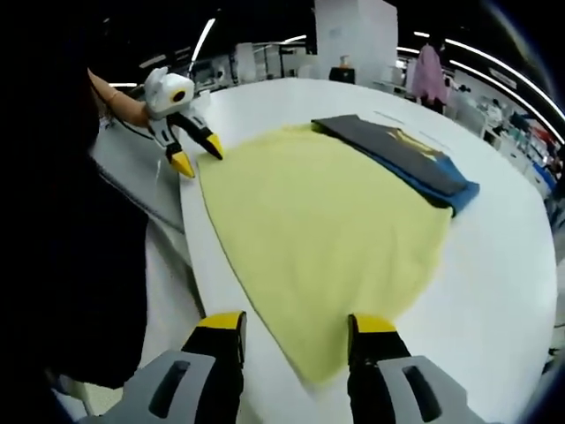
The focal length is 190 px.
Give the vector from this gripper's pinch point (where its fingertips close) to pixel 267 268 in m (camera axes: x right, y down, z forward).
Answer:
(-0.034, -0.019, 0.037)

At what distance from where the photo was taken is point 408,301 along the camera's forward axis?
12.6cm

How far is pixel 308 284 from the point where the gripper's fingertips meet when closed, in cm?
2.3

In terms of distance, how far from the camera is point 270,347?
12.1 centimetres

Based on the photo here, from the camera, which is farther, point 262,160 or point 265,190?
point 262,160

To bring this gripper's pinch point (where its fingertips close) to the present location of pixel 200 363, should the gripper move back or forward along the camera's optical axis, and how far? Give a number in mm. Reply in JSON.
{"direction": "back", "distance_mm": 75}

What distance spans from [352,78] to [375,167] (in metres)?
2.736

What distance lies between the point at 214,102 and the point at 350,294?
116.3 cm

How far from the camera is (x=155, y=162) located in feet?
0.785

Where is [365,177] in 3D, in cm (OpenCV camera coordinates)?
(9.8, -6.7, 23.3)

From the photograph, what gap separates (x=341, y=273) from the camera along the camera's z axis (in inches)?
6.00

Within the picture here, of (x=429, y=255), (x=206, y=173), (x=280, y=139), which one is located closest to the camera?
(x=429, y=255)

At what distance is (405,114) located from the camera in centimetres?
48.1

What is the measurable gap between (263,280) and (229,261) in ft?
0.136

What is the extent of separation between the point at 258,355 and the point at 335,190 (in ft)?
0.631

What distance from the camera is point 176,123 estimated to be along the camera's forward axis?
243 millimetres

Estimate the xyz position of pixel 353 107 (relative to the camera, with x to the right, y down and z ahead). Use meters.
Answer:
(0.199, -0.390, 0.497)

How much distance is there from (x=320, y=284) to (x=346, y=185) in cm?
13.5

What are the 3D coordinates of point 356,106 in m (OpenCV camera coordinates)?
(0.213, -0.404, 0.507)

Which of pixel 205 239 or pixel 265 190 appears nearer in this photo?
pixel 205 239

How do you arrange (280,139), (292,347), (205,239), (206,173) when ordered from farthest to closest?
(280,139)
(206,173)
(205,239)
(292,347)

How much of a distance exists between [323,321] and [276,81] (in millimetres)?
1612

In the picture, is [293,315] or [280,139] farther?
[280,139]

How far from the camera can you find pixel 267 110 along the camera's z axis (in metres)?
0.508

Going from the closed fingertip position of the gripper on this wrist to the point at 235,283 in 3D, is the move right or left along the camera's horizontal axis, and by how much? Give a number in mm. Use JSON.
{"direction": "left", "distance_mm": 63}

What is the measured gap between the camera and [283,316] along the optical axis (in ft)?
0.443

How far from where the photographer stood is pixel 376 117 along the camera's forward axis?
430 millimetres
